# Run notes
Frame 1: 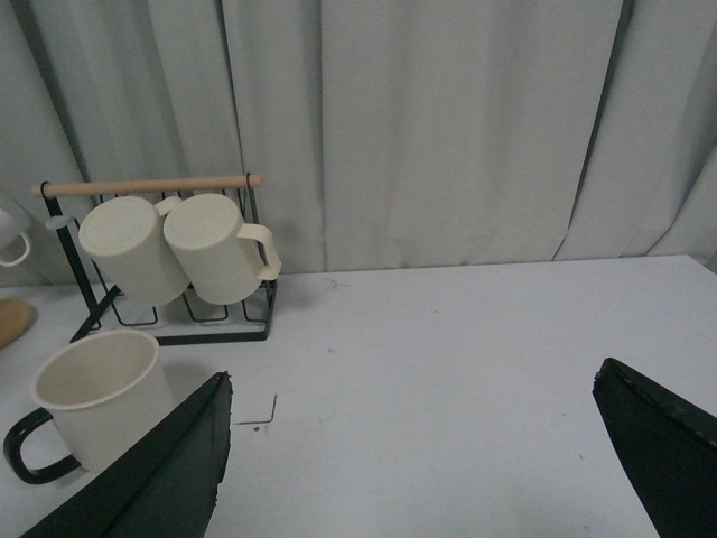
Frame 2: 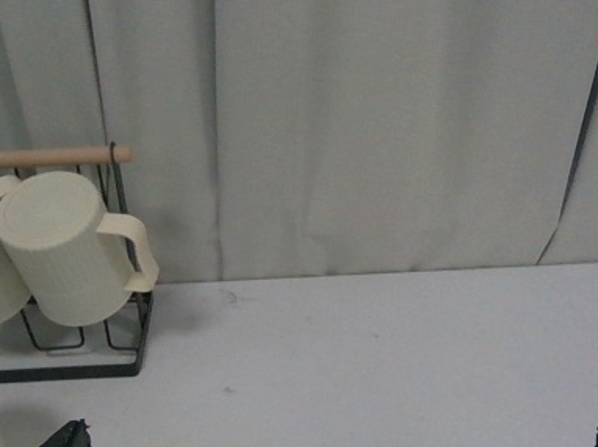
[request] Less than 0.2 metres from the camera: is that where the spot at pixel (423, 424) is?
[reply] no
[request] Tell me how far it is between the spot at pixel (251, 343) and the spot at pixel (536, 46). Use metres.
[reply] 0.349 metres
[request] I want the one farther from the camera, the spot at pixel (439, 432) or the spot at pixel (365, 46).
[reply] the spot at pixel (365, 46)
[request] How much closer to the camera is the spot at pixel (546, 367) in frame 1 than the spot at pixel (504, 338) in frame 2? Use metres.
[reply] 0.085 metres
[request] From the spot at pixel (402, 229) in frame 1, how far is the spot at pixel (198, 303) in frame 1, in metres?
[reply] 0.282 metres
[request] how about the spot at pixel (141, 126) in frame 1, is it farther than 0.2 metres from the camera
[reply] yes
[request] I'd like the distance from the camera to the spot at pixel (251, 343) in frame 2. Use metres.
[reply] 0.553 metres
